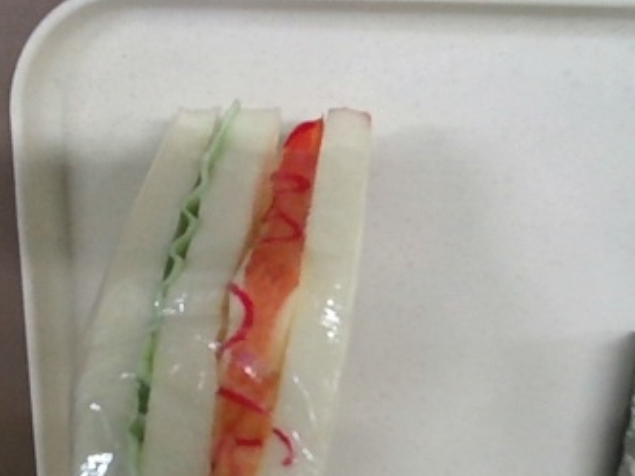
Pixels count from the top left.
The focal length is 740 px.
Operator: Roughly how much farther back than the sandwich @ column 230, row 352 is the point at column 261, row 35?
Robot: 6.7 centimetres
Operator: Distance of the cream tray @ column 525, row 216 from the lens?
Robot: 21.4 centimetres
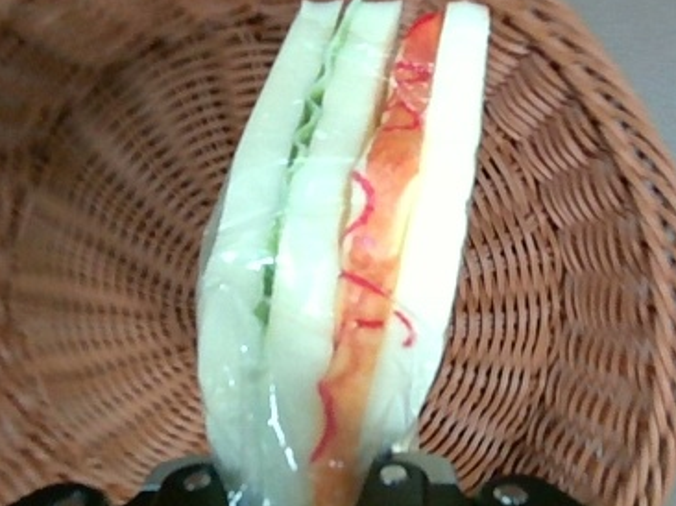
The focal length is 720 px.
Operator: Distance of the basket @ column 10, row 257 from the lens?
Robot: 29.0 centimetres
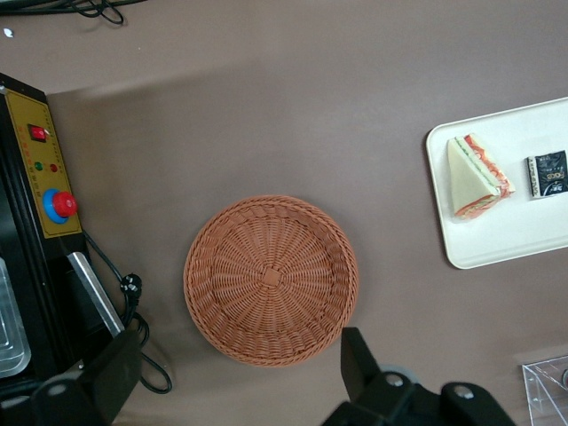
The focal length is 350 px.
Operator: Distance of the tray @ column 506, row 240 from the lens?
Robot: 62.8 centimetres
